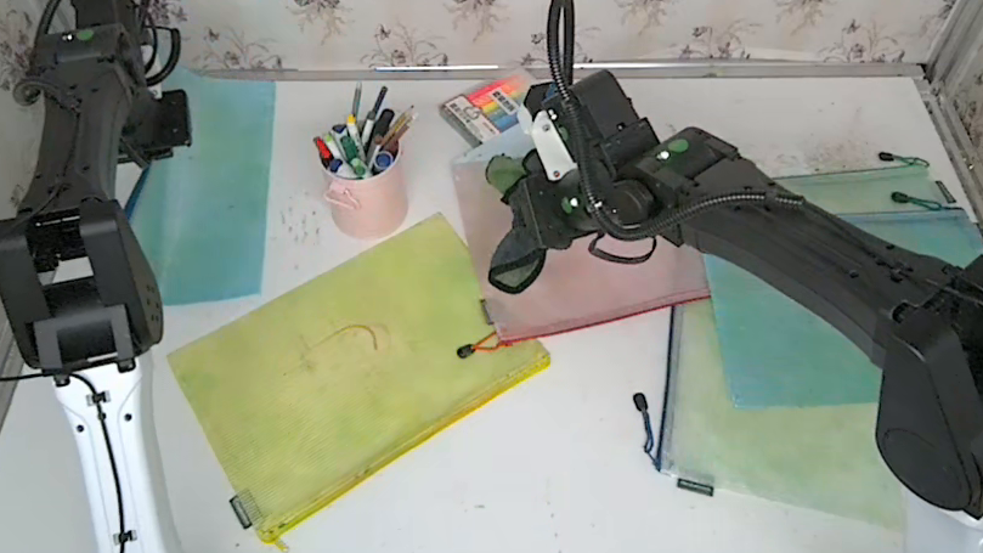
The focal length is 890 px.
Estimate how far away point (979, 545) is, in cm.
56.0
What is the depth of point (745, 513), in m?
0.864
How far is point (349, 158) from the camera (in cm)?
98.6
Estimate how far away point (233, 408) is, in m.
0.928
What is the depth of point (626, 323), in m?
0.978
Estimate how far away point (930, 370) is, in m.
0.481
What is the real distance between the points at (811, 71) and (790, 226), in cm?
76.9
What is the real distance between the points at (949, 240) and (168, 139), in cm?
91.5
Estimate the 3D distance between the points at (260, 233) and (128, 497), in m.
0.438
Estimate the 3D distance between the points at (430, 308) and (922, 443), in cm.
59.1
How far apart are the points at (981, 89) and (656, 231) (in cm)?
78.0
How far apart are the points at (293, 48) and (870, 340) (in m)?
0.907
